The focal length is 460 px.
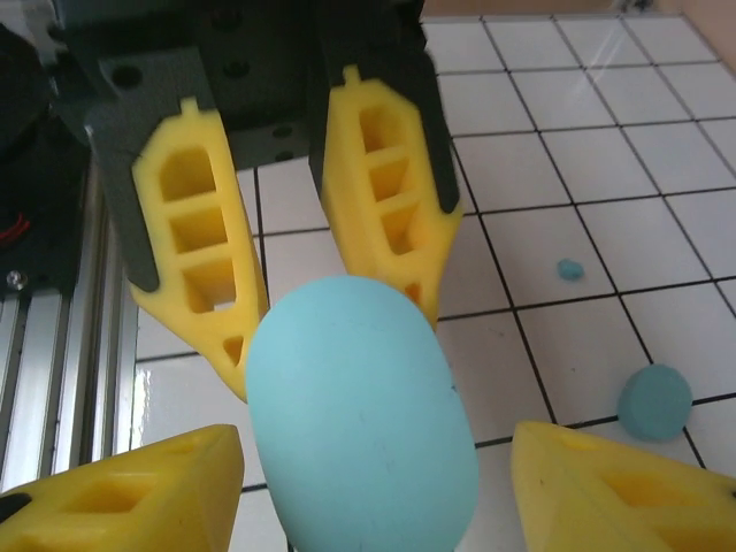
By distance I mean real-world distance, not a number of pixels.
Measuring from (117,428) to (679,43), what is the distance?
2.532 feet

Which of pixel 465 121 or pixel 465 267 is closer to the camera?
pixel 465 267

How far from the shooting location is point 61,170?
365 millimetres

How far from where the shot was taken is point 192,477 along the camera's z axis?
0.07m

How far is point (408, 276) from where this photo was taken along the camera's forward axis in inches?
4.19

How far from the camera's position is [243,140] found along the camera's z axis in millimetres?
139

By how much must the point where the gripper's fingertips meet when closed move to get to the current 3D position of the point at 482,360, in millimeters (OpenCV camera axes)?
(88, 28, 262)

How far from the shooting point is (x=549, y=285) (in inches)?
15.53

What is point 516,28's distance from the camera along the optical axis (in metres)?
0.58

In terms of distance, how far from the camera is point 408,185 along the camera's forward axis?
0.11m

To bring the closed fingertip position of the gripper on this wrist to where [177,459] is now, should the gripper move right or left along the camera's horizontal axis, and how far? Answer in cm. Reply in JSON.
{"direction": "left", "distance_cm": 3.3}

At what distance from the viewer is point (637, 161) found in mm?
480

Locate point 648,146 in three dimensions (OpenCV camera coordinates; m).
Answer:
(0.308, -0.147, 0.493)

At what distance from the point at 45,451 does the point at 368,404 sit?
1.035 ft

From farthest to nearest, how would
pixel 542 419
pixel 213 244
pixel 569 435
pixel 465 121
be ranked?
1. pixel 465 121
2. pixel 542 419
3. pixel 213 244
4. pixel 569 435

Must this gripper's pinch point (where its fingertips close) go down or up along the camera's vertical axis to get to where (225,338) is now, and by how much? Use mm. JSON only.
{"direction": "up", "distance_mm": 22}

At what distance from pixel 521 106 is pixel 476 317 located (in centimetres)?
27.5

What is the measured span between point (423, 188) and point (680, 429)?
32.3 cm

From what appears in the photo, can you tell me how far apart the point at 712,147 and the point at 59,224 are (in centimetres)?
65.9

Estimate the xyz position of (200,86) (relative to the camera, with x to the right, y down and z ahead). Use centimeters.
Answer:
(-3.5, -4.1, 9.5)

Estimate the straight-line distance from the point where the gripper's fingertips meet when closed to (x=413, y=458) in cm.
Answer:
1.5

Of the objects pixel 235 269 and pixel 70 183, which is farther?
pixel 70 183

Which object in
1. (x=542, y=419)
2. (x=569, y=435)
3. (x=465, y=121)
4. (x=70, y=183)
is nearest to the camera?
(x=569, y=435)

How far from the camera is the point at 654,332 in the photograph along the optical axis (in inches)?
15.00

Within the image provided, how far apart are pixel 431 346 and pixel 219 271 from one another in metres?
0.05

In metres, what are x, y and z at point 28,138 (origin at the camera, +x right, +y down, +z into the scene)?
(-0.240, -0.101, 0.318)

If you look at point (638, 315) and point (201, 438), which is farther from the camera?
point (638, 315)
